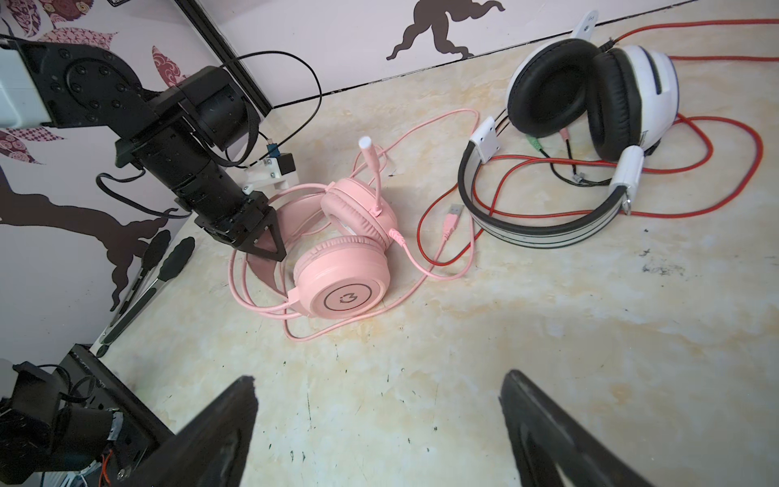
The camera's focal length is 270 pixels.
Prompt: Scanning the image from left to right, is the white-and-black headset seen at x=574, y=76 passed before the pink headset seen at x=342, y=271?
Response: no

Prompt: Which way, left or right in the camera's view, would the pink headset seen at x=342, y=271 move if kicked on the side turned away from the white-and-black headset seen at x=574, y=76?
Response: right

